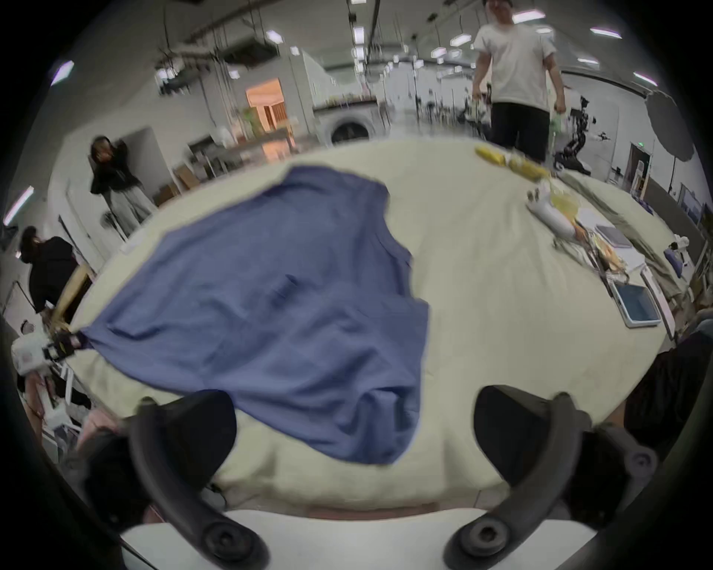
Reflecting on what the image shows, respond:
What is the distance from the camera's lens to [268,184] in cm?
59.8

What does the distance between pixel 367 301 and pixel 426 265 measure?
0.09m

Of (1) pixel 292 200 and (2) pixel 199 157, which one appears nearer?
(1) pixel 292 200

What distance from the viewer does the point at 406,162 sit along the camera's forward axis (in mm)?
532

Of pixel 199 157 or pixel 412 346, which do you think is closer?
pixel 412 346

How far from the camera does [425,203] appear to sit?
0.35 m

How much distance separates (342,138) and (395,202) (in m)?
1.80

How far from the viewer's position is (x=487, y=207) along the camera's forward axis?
1.052 feet

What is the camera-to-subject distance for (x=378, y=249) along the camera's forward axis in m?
0.27

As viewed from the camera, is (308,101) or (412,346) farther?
(308,101)

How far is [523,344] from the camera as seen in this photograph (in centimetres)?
15.6

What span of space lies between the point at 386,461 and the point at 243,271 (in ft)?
0.97

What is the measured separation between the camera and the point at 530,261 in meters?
0.22

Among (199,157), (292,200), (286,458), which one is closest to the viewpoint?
(286,458)

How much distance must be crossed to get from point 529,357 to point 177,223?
991 millimetres

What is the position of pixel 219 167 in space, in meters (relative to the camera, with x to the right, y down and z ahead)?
(-3.843, -3.301, 4.462)

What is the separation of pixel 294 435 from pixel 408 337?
0.13m

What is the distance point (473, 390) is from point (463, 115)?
8818mm

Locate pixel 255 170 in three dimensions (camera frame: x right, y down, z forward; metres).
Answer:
(-0.504, -0.572, 0.868)

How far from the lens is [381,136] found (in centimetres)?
162.9

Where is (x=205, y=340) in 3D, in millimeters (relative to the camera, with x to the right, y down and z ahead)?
(-189, 69, 215)

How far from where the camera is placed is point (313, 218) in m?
0.34

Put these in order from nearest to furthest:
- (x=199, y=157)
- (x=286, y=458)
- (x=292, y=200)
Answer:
1. (x=286, y=458)
2. (x=292, y=200)
3. (x=199, y=157)
